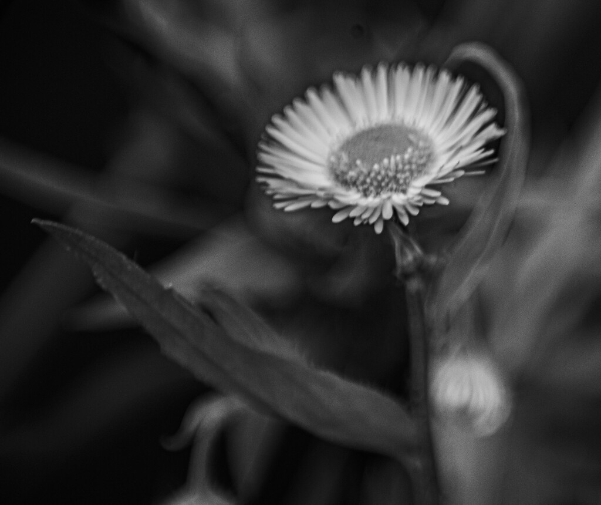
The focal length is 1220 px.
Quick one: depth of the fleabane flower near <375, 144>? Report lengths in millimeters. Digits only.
96
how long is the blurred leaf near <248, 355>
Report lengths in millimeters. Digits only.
31
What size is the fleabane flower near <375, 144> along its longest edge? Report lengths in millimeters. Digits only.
19
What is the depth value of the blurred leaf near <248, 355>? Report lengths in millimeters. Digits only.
85
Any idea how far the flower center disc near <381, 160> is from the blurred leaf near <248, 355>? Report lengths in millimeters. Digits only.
19
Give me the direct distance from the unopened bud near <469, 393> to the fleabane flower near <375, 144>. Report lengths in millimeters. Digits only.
27
